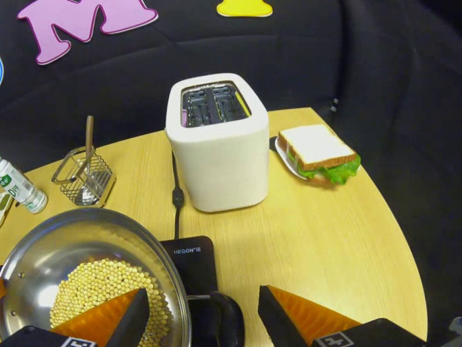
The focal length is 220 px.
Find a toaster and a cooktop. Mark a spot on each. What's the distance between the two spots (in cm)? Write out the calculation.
Toaster: at (218, 143), depth ~ 22.8 cm
Cooktop: at (193, 267), depth ~ 24.4 cm
Offset across the image ~ 15.9 cm
Depth offset = 24.4 - 22.8 = 1.6 cm
Distance = sqrt(offset across the image**2 + depth offset**2) = sqrt(15.9**2 + 1.6**2) = 16.0 cm
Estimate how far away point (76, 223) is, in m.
0.230
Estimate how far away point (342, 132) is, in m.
0.728
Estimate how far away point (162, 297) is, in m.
0.208
